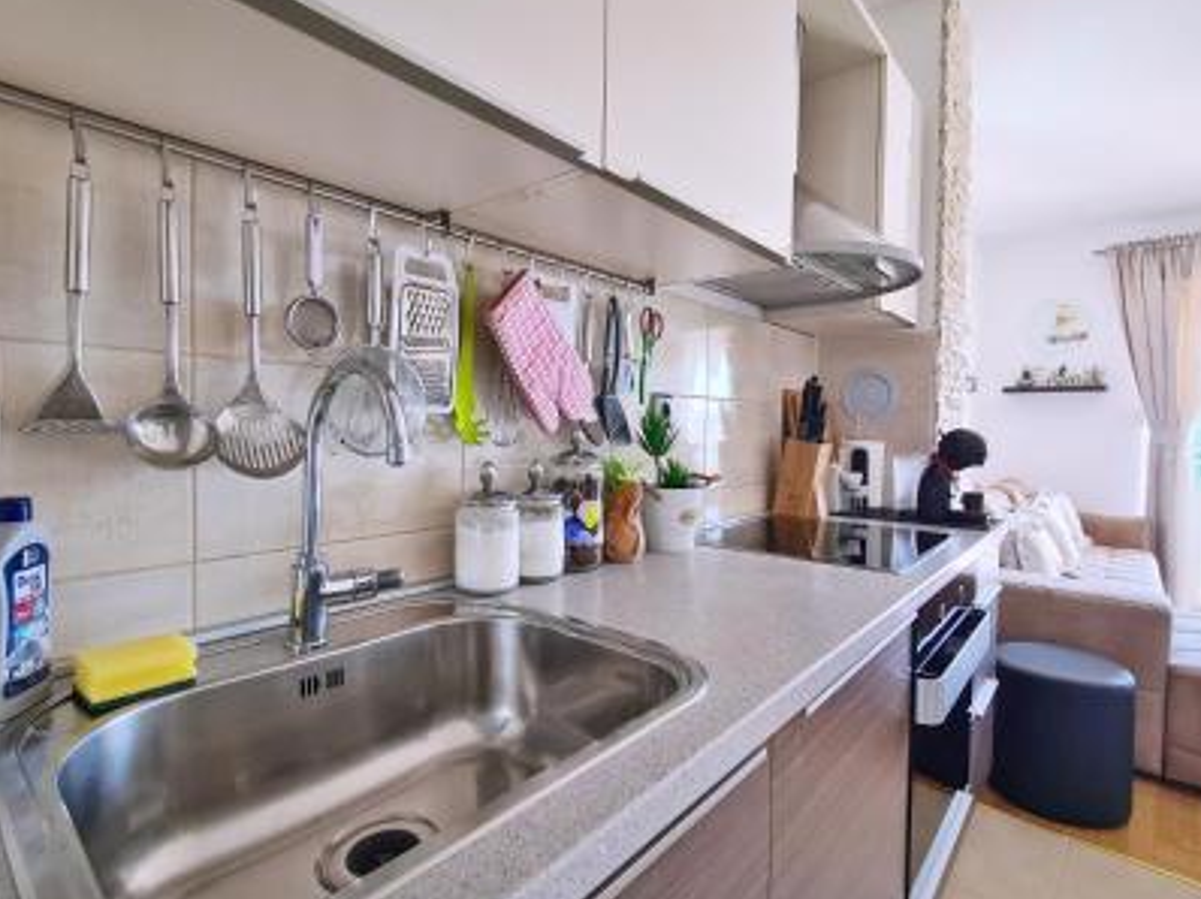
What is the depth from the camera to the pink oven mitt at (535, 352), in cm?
102.5
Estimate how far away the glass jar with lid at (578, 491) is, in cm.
111.8
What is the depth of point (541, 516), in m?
1.02
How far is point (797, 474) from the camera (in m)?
1.79
